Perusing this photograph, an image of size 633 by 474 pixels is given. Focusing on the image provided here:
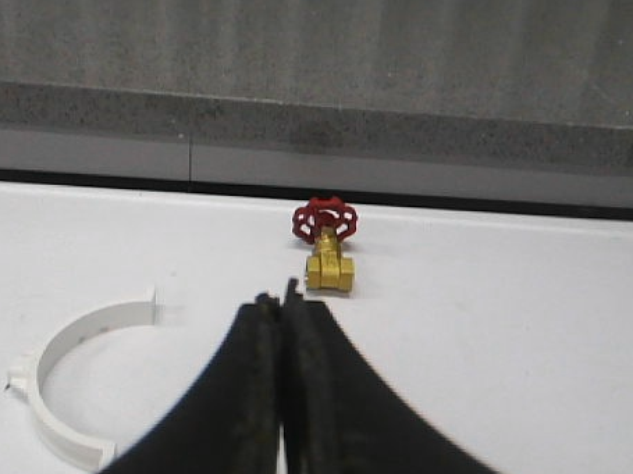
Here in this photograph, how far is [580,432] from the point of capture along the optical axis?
432 mm

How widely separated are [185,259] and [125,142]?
131 millimetres

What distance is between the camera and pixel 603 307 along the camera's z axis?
53.7cm

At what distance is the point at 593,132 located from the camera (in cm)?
58.6

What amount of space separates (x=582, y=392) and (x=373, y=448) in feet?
1.394

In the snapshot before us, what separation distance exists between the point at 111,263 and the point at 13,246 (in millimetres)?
79

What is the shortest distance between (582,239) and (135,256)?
1.254ft

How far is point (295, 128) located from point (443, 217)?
0.158 metres

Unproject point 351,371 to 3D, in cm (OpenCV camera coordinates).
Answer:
(0.5, 1.9, 9.6)

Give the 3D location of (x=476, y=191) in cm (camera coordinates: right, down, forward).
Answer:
(14.6, -4.3, 63.5)

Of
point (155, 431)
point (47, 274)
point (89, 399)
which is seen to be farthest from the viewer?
point (47, 274)

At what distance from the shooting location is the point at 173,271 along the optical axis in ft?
1.691

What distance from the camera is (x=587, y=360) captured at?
0.487 metres

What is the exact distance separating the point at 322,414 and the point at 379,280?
1.485 ft

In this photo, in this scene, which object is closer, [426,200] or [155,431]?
[155,431]

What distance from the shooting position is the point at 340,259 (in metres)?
0.513

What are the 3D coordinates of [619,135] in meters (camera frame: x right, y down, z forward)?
(0.254, -0.086, 0.589)

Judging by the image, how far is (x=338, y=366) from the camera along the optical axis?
9.8cm

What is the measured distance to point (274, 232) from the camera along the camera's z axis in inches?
22.46

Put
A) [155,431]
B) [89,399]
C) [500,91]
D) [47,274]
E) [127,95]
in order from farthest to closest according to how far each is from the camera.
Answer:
[500,91], [127,95], [47,274], [89,399], [155,431]

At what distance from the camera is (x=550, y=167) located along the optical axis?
62.3cm

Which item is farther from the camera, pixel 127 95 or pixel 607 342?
pixel 127 95

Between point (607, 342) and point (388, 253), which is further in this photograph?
point (388, 253)
